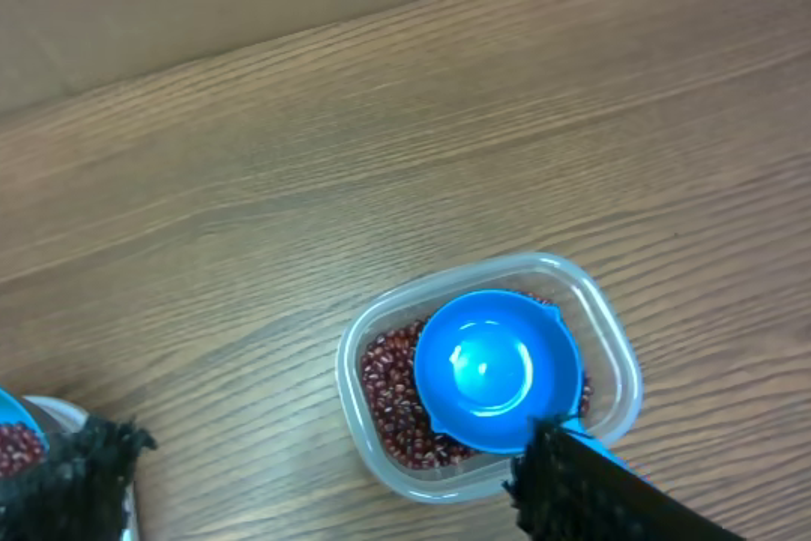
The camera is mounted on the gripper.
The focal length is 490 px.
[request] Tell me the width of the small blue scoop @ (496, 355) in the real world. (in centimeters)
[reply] roughly 8.7 centimeters
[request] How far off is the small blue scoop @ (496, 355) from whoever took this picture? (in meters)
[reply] roughly 0.292 meters
